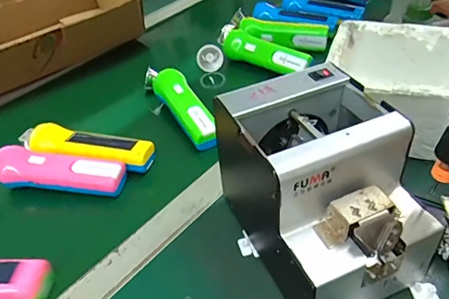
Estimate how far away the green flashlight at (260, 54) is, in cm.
69.8
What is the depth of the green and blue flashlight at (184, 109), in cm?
59.5
